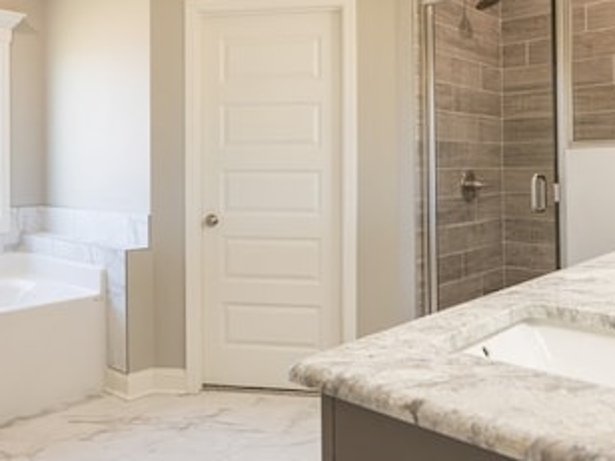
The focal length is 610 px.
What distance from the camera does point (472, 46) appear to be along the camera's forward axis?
133 inches

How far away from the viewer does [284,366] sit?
323cm

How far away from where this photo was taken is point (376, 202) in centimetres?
309

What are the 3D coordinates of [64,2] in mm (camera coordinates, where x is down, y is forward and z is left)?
(-1443, 3571, 1538)

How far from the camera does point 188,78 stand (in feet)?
9.99

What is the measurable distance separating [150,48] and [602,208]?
7.40 ft

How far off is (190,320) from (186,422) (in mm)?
534

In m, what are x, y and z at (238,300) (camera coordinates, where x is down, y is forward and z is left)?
(0.36, 3.23, 0.38)

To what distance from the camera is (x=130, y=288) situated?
3090 mm

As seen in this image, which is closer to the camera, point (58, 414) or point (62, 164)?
point (58, 414)

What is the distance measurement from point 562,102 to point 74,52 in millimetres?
2697

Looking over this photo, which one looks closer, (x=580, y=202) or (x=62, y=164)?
(x=580, y=202)

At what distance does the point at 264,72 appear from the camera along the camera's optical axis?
3094mm

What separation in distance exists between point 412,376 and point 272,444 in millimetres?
1867

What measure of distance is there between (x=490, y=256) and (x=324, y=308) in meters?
0.96

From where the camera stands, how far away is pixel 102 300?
3.16 metres

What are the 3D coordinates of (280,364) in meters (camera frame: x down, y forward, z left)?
(0.68, 3.25, 0.16)

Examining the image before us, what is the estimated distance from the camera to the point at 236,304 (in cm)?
323

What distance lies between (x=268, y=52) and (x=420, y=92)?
0.78m

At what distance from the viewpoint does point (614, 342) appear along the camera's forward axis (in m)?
1.38

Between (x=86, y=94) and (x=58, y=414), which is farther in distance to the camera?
(x=86, y=94)
